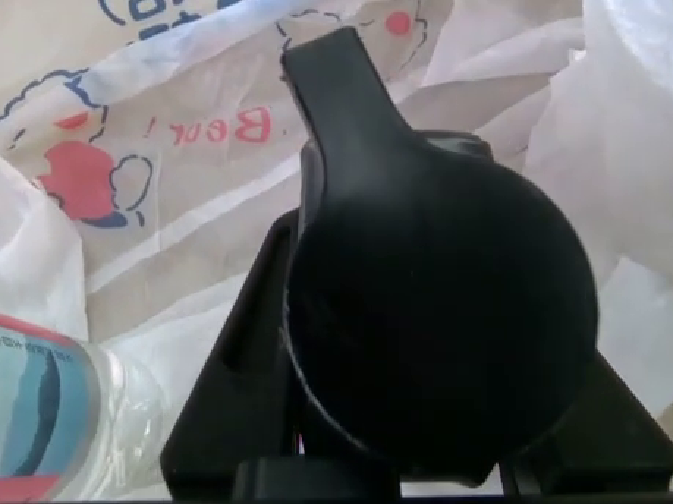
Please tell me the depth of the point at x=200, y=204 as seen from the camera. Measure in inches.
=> 8.3
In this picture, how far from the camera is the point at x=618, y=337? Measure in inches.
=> 4.1
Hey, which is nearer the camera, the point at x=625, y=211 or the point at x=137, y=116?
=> point at x=625, y=211
